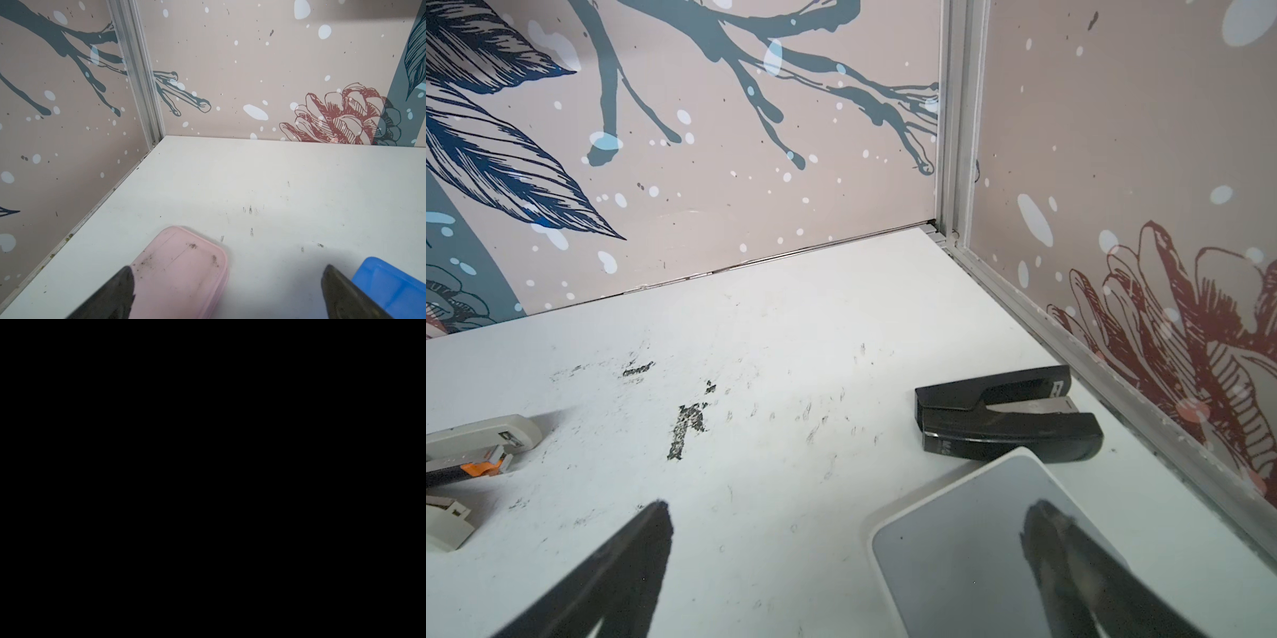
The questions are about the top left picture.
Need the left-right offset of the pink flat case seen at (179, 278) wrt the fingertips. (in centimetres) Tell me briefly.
For the pink flat case seen at (179, 278): 4.3 cm left.

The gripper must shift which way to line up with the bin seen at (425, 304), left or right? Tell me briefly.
Looks like right.

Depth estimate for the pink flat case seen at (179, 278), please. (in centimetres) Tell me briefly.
Estimated at 17.6 cm.

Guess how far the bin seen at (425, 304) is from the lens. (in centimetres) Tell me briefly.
Close to 13.8 cm.

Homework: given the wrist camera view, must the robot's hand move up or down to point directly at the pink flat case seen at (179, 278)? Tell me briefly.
It has to go down to point at the pink flat case seen at (179, 278).

